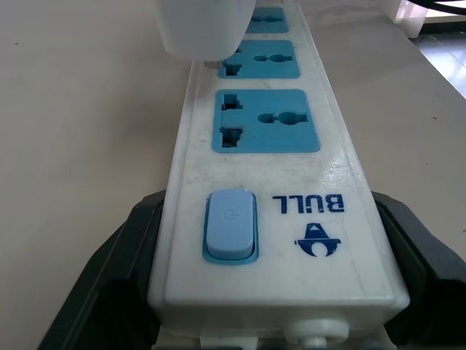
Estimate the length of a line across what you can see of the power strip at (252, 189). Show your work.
Actual size ≈ 5.8 cm
Edges: (161, 223), (355, 152)
Apparent size = √((355 - 161)² + (223 - 152)²) = 207 px
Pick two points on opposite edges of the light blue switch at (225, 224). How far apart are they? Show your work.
Actual size ≈ 1.1 cm
Edges: (206, 224), (254, 224)
Apparent size = 254 - 206 = 48 px
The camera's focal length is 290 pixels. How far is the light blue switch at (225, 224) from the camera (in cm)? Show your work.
Depth = focal length · actual size / apparent size = 290 · 1.1 / 48 = 6.6 cm
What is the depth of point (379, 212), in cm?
7.4
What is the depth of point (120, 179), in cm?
11.4
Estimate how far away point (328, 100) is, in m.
0.101
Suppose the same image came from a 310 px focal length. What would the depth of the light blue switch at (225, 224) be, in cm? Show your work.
Depth = focal length · actual size / apparent size = 310 · 1.1 / 48 = 7.1 cm
